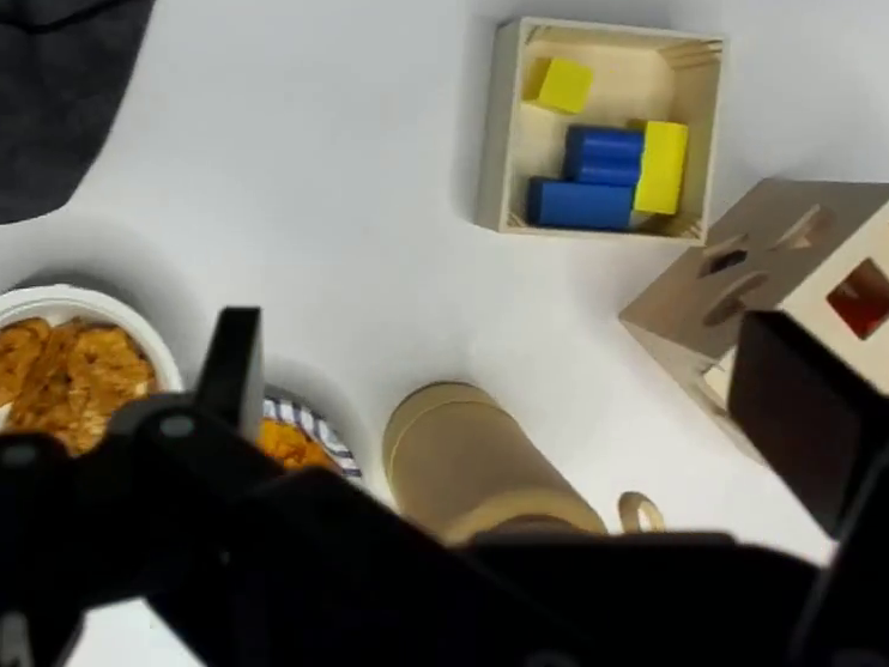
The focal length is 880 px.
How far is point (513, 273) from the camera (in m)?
0.610
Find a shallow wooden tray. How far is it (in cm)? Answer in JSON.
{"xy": [499, 133], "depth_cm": 56.8}
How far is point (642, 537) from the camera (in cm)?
9.9
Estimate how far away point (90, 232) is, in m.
0.590
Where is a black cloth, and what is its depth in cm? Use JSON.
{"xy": [23, 94], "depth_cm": 55.0}
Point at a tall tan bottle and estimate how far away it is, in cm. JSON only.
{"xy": [478, 464], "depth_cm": 48.6}
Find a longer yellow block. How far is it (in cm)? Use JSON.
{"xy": [660, 169], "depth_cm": 57.2}
